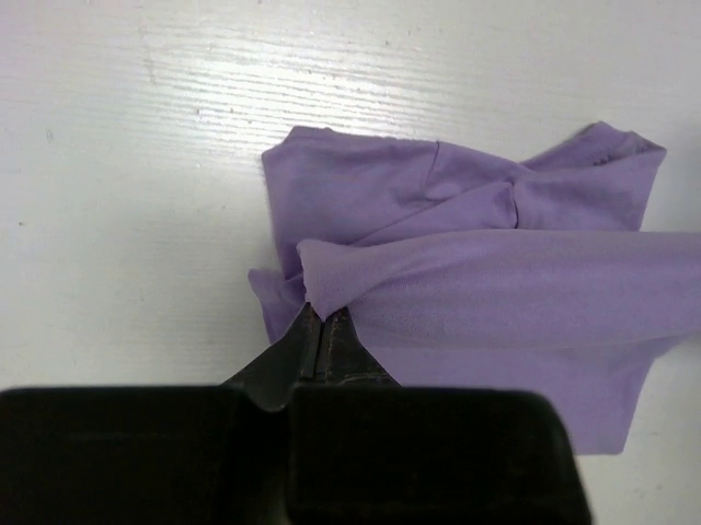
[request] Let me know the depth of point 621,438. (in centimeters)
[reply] 32.7 cm.
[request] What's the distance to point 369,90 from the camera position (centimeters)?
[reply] 25.3 cm.
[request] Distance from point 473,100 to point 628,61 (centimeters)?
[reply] 10.7 cm.
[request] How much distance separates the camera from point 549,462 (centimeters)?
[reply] 3.1 cm.
